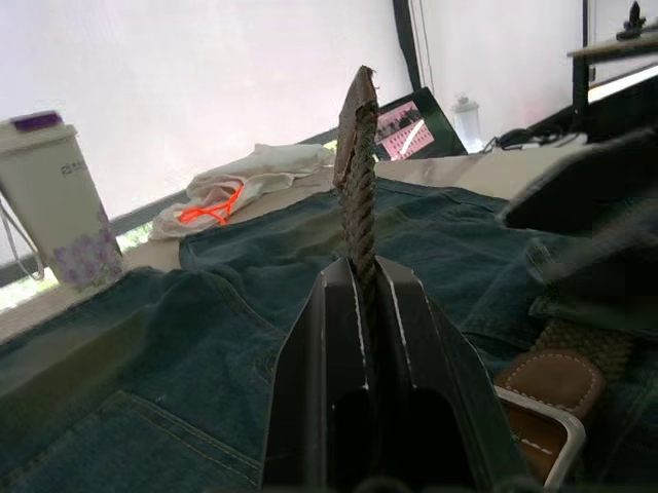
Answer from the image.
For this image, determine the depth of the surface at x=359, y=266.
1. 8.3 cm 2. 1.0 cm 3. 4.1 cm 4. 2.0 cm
1
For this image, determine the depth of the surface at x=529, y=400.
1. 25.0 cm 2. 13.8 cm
2
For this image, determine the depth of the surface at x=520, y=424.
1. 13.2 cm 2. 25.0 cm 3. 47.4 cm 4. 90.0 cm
1
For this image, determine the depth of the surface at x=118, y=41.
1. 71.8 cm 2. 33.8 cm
1
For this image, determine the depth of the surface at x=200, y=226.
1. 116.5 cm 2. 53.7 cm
2
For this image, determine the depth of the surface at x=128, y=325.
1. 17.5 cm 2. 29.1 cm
2
